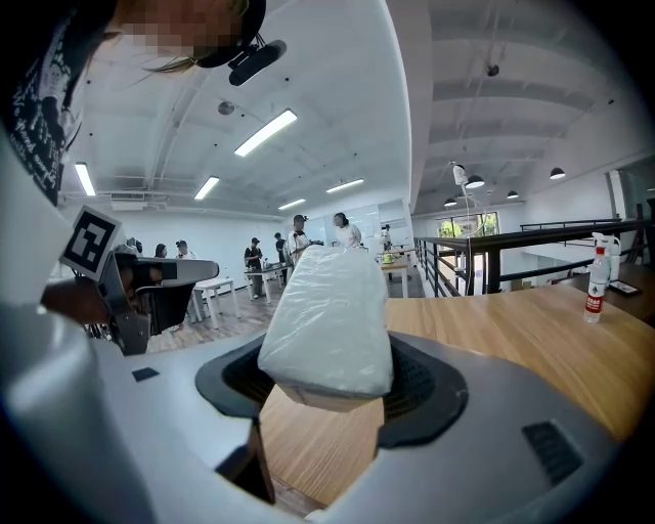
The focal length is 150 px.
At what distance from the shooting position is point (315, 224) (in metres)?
5.80

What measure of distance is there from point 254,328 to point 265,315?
0.46 metres

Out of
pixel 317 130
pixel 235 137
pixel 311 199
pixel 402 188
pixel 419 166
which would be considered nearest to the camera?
pixel 419 166

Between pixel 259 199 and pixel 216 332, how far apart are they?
4.95 metres

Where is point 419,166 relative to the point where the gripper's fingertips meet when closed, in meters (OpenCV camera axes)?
(1.408, -1.478, 1.901)

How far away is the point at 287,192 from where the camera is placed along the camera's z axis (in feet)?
19.37

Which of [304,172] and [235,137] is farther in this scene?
[304,172]

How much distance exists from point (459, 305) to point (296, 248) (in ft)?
7.59

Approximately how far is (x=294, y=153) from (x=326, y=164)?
119.5 cm

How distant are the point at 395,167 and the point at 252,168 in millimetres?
4502

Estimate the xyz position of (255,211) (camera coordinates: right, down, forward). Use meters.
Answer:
(-2.735, -1.719, 5.298)

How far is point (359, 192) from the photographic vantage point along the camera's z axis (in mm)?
5113

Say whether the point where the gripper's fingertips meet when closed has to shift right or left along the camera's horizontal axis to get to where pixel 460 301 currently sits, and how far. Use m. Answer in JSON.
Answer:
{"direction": "right", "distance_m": 0.588}

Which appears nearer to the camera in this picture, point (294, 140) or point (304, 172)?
point (294, 140)

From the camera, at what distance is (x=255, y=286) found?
3975 millimetres

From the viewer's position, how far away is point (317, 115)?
93.57 inches

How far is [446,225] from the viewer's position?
15.776ft

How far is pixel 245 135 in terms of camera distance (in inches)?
97.55

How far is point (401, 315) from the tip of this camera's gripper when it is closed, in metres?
0.58

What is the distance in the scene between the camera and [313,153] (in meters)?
3.69

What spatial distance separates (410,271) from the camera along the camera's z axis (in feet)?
14.06

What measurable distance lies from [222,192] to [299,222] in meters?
3.91

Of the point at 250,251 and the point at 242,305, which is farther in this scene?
the point at 250,251

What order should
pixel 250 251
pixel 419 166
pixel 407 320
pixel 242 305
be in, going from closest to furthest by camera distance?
pixel 407 320, pixel 419 166, pixel 242 305, pixel 250 251

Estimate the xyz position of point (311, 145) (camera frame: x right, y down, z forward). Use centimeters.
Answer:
(-43.7, -279.9, 336.8)

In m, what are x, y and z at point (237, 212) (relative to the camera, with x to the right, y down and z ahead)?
(-3.139, -1.561, 4.771)

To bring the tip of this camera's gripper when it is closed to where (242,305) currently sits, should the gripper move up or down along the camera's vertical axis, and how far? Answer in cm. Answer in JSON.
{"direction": "down", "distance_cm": 110.5}
